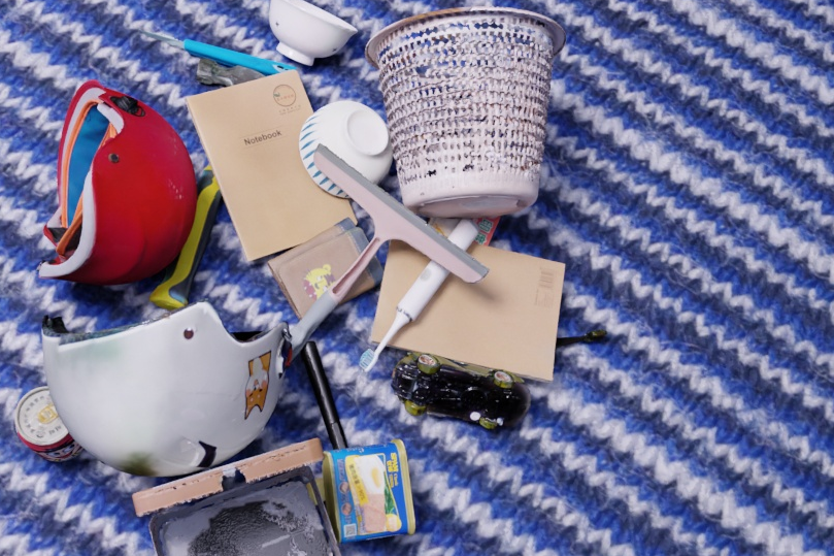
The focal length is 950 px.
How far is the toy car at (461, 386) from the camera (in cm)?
106.3
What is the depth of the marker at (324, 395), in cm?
106.2
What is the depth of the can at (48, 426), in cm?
98.5
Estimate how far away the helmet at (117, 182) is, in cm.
103.6
